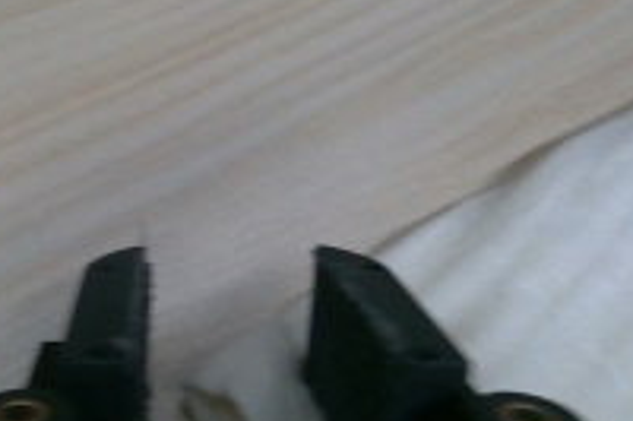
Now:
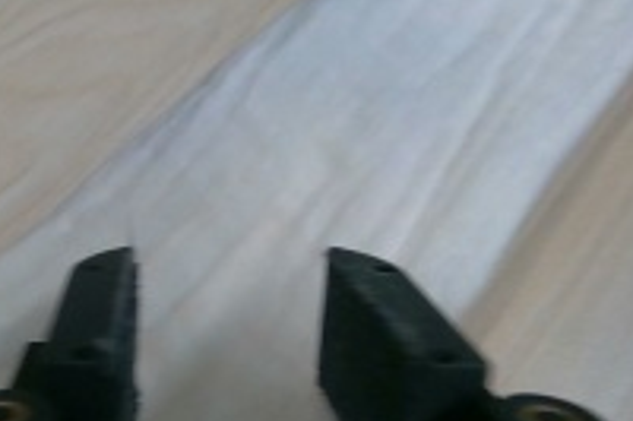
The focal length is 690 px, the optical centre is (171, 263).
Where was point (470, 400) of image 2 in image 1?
on the gripper
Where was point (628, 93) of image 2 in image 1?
out of view
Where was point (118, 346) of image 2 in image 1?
on the gripper
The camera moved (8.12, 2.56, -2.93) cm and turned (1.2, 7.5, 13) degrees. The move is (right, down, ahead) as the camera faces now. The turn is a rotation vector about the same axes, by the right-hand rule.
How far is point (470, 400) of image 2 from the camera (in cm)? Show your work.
Match in image 1: it moves with the camera, so can't triangulate
Estimated depth ≈ 7.3 cm
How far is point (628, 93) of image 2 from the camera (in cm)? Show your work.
Match in image 1: out of view, so can't triangulate
Estimated depth ≈ 17.1 cm
